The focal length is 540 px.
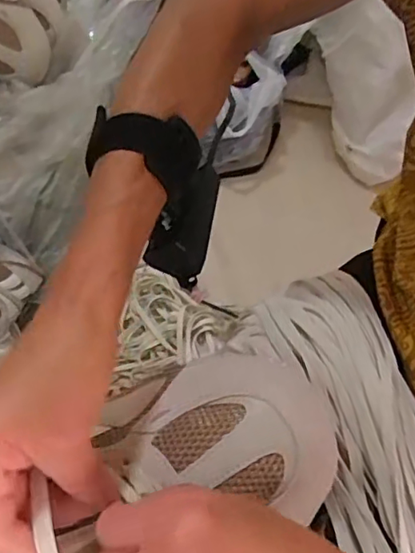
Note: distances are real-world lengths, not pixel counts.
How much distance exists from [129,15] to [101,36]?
47 mm

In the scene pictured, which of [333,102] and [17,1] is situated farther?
[333,102]

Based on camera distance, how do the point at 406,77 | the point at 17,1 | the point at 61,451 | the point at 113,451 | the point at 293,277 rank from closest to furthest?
1. the point at 61,451
2. the point at 113,451
3. the point at 17,1
4. the point at 406,77
5. the point at 293,277

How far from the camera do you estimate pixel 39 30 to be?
69.6cm

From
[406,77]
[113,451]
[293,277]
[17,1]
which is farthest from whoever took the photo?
[293,277]

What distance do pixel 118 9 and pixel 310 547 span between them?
693 millimetres

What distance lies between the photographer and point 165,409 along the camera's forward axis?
0.982 feet

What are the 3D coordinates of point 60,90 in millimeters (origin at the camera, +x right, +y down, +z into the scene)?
(-190, -237, 681)

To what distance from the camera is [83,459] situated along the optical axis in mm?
220

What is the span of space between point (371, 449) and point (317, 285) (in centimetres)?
11.8

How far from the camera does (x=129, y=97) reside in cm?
28.2

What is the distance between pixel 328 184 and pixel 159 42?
64.1 cm

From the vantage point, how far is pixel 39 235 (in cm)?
73.2

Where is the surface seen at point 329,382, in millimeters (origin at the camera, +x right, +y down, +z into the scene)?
(70, 63, 321)

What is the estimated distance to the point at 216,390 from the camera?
29.8cm

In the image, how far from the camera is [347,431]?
31.6 centimetres

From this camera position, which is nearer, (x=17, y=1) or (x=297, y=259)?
(x=17, y=1)

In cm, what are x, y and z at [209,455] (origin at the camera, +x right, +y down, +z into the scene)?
(0.0, 9.0, 26.9)

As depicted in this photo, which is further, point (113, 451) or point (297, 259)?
point (297, 259)

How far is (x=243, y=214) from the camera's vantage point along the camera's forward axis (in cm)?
87.3

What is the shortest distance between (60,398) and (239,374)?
4.57 inches

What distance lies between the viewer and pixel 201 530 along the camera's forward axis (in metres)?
0.198

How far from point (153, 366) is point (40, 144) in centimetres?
33.6
